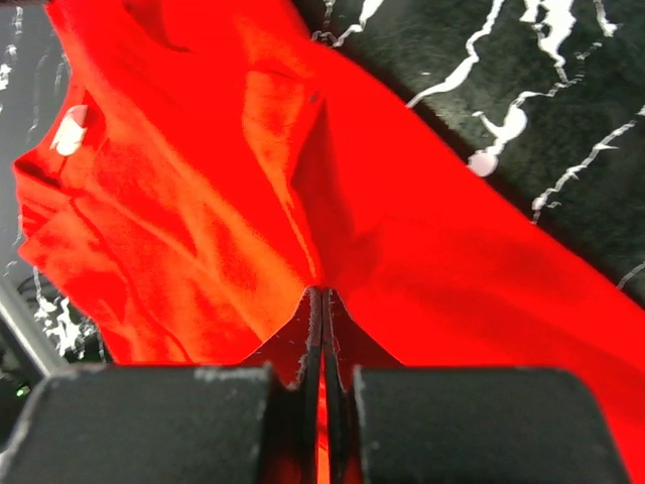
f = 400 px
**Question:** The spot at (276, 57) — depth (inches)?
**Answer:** 5.8 in

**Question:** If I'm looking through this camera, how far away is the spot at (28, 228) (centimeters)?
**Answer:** 28.4 cm

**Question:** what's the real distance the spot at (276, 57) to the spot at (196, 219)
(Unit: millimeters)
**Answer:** 90 mm

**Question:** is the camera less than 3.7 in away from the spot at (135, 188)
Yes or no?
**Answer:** No

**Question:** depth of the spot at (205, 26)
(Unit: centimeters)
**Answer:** 16.6 cm

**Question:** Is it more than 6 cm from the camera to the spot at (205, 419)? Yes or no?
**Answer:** No

